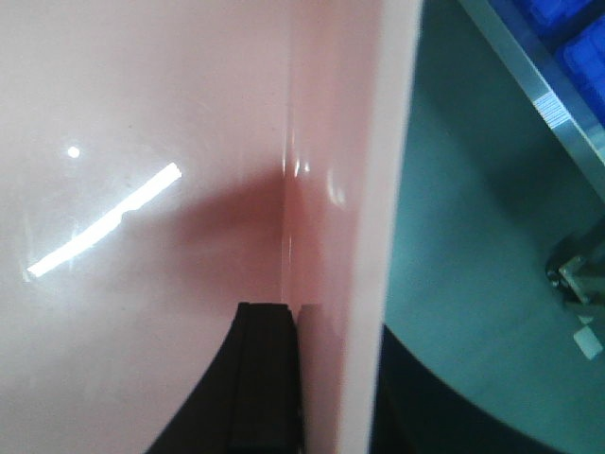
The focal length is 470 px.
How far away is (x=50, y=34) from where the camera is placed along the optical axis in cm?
15.6

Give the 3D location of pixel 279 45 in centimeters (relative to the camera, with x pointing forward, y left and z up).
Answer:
(16.5, 0.7, 5.9)

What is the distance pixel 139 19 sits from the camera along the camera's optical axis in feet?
0.521

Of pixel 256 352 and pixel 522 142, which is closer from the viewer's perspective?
pixel 256 352

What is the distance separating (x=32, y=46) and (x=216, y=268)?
0.096 m

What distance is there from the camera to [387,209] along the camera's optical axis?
0.070 metres

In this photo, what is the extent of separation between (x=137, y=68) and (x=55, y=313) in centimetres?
8.9

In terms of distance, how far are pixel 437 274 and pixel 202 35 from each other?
93.9 centimetres

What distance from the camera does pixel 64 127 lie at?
6.30 inches

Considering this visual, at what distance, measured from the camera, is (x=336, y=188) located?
92mm

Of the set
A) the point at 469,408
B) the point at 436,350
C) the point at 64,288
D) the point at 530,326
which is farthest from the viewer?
the point at 530,326

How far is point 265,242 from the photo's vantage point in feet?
0.566

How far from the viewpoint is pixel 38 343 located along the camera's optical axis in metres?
0.162

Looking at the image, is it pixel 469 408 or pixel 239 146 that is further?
pixel 239 146

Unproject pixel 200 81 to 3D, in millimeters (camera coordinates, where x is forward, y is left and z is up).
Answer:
(164, 35, 46)

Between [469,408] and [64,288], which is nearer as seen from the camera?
[469,408]

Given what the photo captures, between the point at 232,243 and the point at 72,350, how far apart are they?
0.215ft

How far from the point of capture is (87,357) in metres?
0.164

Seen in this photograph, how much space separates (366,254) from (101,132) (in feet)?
0.411

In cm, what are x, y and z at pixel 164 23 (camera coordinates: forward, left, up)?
(16.0, 4.6, 6.4)

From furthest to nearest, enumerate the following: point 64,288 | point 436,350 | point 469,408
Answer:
point 436,350 → point 64,288 → point 469,408

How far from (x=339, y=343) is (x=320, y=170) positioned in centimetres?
5.4

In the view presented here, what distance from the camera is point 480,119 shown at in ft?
3.350
